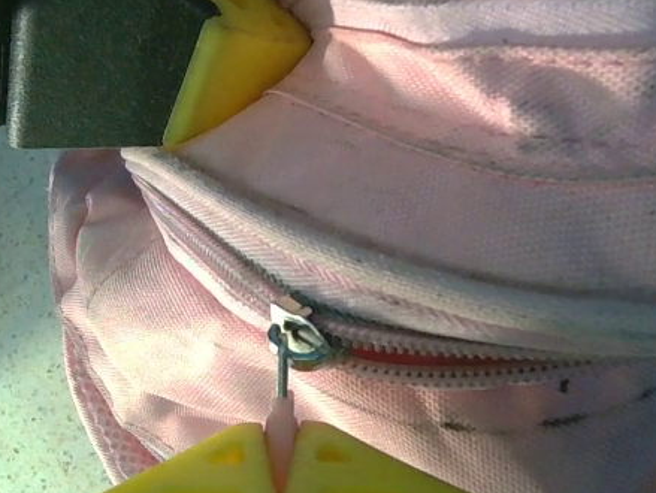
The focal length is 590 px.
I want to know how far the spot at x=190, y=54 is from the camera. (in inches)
About 4.3 in
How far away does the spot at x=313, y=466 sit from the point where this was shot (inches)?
About 3.0 in
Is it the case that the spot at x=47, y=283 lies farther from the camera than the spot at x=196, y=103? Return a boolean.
True
